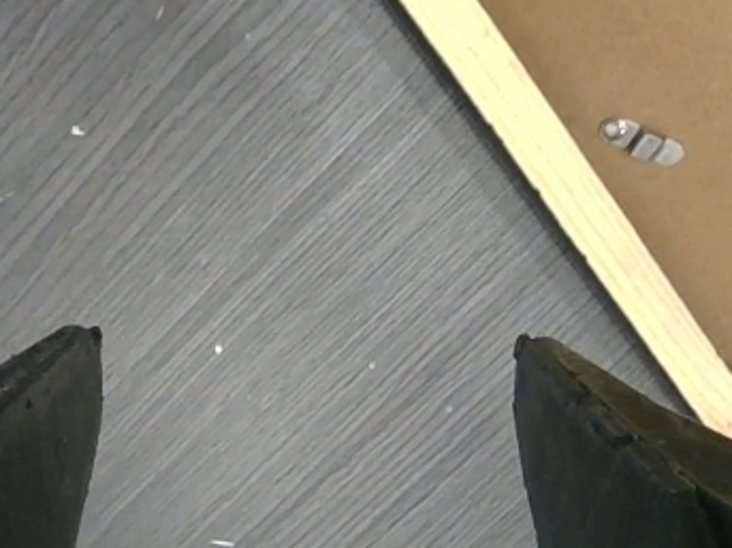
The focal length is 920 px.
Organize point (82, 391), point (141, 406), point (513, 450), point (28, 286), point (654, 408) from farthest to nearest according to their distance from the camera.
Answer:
1. point (513, 450)
2. point (141, 406)
3. point (28, 286)
4. point (82, 391)
5. point (654, 408)

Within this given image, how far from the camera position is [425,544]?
307mm

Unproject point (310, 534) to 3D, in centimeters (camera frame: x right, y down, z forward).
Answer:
(-1.8, 8.2, 29.6)

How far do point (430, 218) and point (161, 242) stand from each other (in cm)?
7.4

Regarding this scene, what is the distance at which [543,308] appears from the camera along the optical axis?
0.277m

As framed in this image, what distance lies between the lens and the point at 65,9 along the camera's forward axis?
8.46 inches

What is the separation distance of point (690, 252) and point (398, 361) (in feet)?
0.296

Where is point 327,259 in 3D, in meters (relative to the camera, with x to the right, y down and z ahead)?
(-0.011, -0.004, 0.256)

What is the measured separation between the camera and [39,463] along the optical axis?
0.116m

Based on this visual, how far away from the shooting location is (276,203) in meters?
0.246

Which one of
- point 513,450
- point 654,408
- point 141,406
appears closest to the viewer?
point 654,408

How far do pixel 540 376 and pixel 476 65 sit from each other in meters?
0.119

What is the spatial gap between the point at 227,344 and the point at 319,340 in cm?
2.6

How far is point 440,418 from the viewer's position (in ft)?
0.942

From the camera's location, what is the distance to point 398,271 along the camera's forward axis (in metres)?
0.263

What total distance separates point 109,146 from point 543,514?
0.149 metres

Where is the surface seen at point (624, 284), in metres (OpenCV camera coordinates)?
(0.073, 0.003, 0.265)

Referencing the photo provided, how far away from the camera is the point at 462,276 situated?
0.267m

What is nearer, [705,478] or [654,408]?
[705,478]

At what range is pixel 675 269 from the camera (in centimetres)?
27.1

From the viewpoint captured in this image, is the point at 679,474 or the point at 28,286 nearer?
the point at 679,474

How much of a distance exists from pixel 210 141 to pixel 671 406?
169mm

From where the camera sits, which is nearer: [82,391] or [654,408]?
[654,408]
